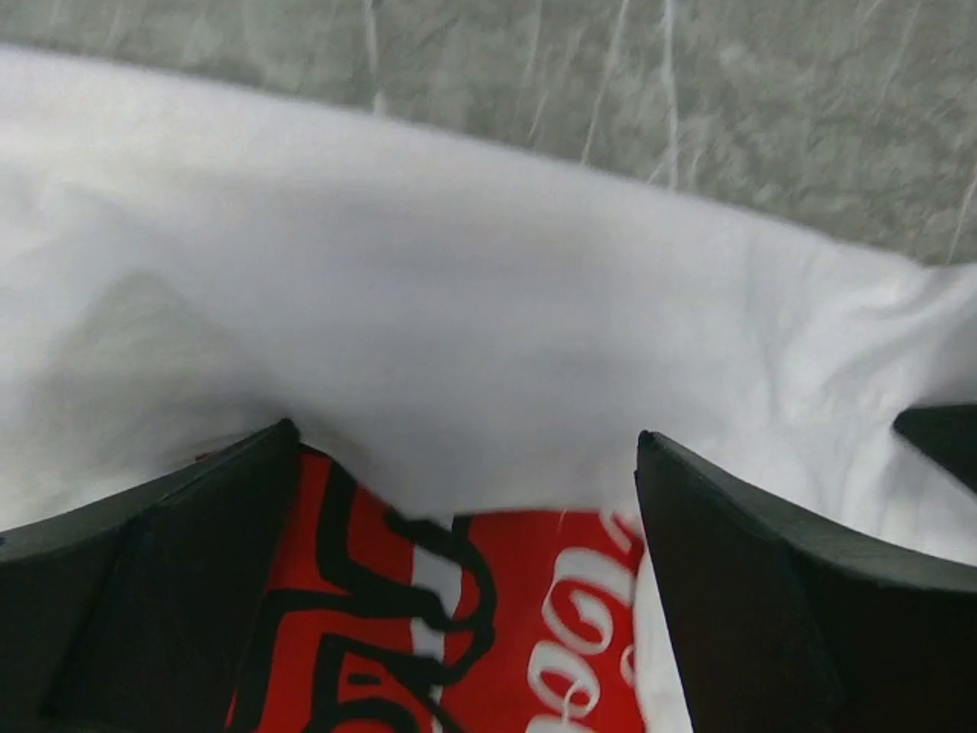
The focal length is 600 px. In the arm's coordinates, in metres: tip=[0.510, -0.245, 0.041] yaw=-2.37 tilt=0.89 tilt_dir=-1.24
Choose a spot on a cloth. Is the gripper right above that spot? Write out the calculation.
Cloth: pixel (466, 443)
Going straight down, the gripper lands at: (429, 426)
Error right in the image: about 0.011 m
Error up in the image: about -0.006 m
Image right, in the arm's axes = (cos(yaw), sin(yaw)) = (cos(-2.37), sin(-2.37)) = (-0.717, -0.697)
Image up, in the arm's axes = (-sin(yaw), cos(yaw)) = (0.697, -0.717)
Move = error right * image right + error up * image up = 0.011 * (-0.717, -0.697) + (-0.006) * (0.697, -0.717) = (-0.012, -0.003) m
New position = tip + move = (0.510, -0.245) + (-0.012, -0.003) = (0.498, -0.248) m
Length of the move = sqrt((-0.012)^2 + (-0.003)^2) = 0.012 m
Lined up (within 0.02 m)? 0.012 < 0.02, so yes
